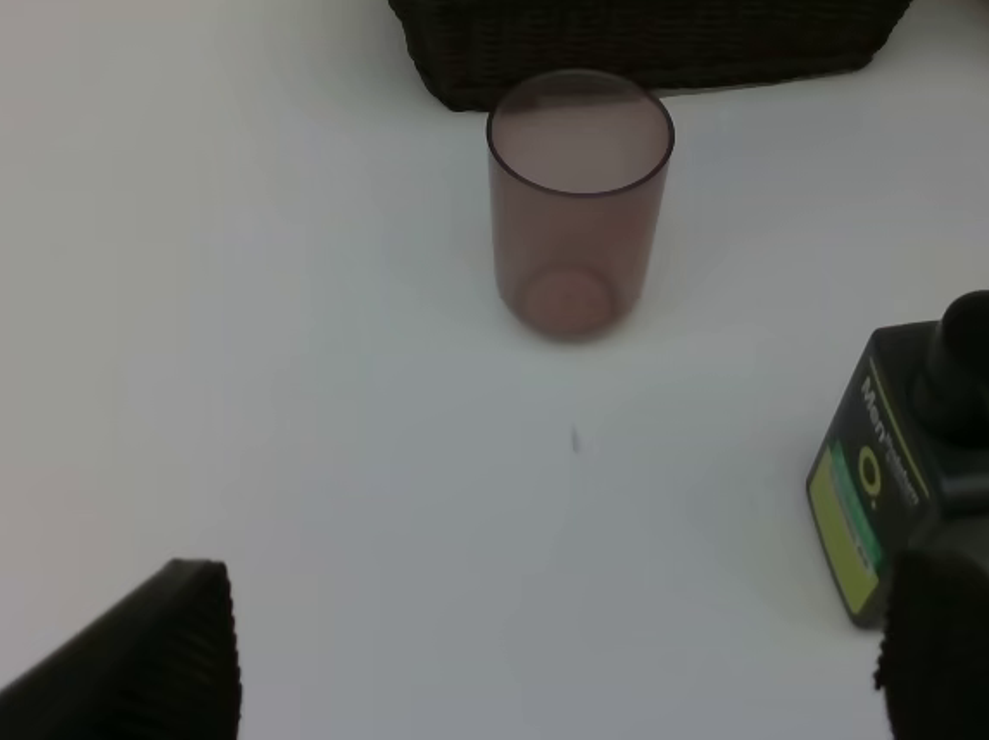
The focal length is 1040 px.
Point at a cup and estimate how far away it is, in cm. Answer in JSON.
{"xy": [577, 197], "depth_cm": 35.0}
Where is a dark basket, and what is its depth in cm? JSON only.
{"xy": [660, 0], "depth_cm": 47.1}
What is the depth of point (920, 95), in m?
0.531
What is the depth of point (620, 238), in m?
0.377
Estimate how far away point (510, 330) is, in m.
0.435
